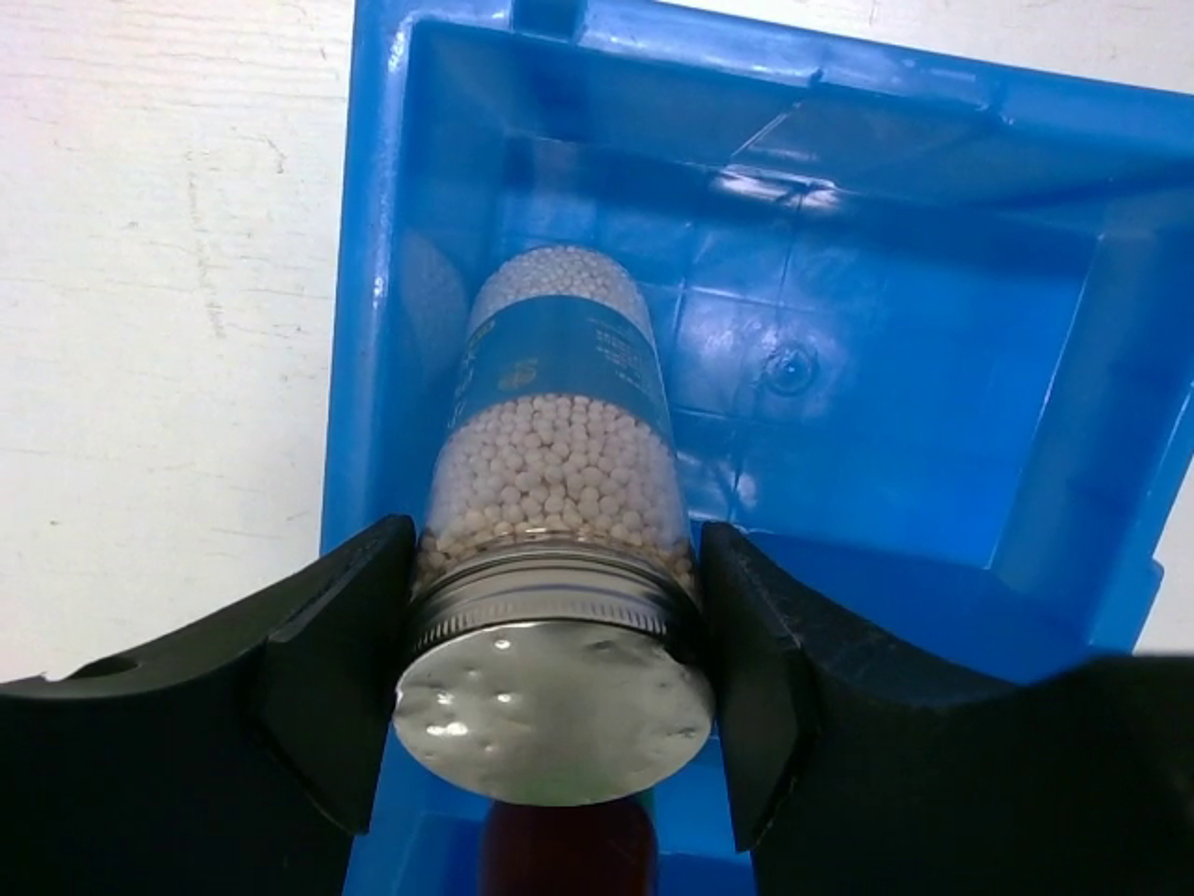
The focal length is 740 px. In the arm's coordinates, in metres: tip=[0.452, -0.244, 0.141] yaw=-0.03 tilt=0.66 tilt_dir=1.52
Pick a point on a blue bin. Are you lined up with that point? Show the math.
Blue bin: pixel (372, 280)
Where the gripper would land, going straight down: (556, 537)
Offset right in the picture ≈ -0.041 m
Offset up in the picture ≈ 0.052 m
Picture right, in the arm's axes = (cos(yaw), sin(yaw)) = (cos(-0.03), sin(-0.03)) = (1.000, -0.030)
Picture up, in the arm's axes = (-sin(yaw), cos(yaw)) = (0.030, 1.000)
Move = offset right × picture right + offset up × picture up = -0.041 × (1.000, -0.030) + 0.052 × (0.030, 1.000) = (-0.039, 0.053) m
Goal = tip + move = (0.452, -0.244) + (-0.039, 0.053) = (0.413, -0.191) m
Length of the move = √((-0.039)² + 0.053²) = 0.066 m
Lined up (within 0.02 m)? 0.066 ≥ 0.02, so no
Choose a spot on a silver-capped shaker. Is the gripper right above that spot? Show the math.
Silver-capped shaker: pixel (551, 420)
Where the gripper would land, going straight down: (556, 537)
Offset right in the picture ≈ -0.001 m
Offset up in the picture ≈ 0.024 m
Picture right, in the arm's axes = (cos(yaw), sin(yaw)) = (cos(-0.03), sin(-0.03)) = (1.000, -0.030)
Picture up, in the arm's axes = (-sin(yaw), cos(yaw)) = (0.030, 1.000)
Move = offset right × picture right + offset up × picture up = -0.001 × (1.000, -0.030) + 0.024 × (0.030, 1.000) = (0.000, 0.024) m
Goal = tip + move = (0.452, -0.244) + (0.000, 0.024) = (0.452, -0.220) m
Length of the move = √(0.000² + 0.024²) = 0.024 m
Lined up (within 0.02 m)? 0.024 ≥ 0.02, so no
